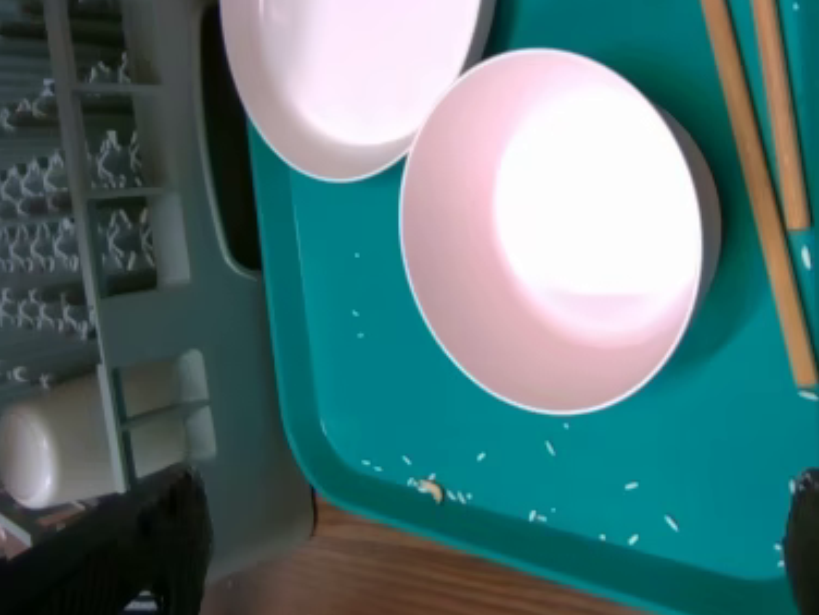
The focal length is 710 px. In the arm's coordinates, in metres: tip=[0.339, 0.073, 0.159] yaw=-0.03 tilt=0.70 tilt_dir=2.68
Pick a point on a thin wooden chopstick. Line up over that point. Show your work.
Thin wooden chopstick: at (785, 267)
Where the gripper would land: (813, 295)
Gap right in the picture ≈ -0.008 m
Gap up in the picture ≈ 0.008 m
Picture right, in the arm's axes = (cos(yaw), sin(yaw)) = (cos(-0.03), sin(-0.03)) = (1.000, -0.030)
Picture up, in the arm's axes = (-sin(yaw), cos(yaw)) = (0.030, 1.000)
Move = gap right × picture right + gap up × picture up = -0.008 × (1.000, -0.030) + 0.008 × (0.030, 1.000) = (-0.008, 0.008) m
New position = tip + move = (0.339, 0.073) + (-0.008, 0.008) = (0.331, 0.081) m
Length of the move = √((-0.008)² + 0.008²) = 0.011 m
Already lined up (within 0.02 m)? 0.011 < 0.02, so yes
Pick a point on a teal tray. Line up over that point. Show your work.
Teal tray: at (711, 437)
Where the gripper would land: (813, 295)
Gap right in the picture ≈ -0.031 m
Gap up in the picture ≈ -0.057 m
Picture right, in the arm's axes = (cos(yaw), sin(yaw)) = (cos(-0.03), sin(-0.03)) = (1.000, -0.030)
Picture up, in the arm's axes = (-sin(yaw), cos(yaw)) = (0.030, 1.000)
Move = gap right × picture right + gap up × picture up = -0.031 × (1.000, -0.030) + (-0.057) × (0.030, 1.000) = (-0.033, -0.056) m
New position = tip + move = (0.339, 0.073) + (-0.033, -0.056) = (0.306, 0.017) m
Length of the move = √((-0.033)² + (-0.056)²) = 0.065 m
Already lined up (within 0.02 m)? 0.065 ≥ 0.02, so no
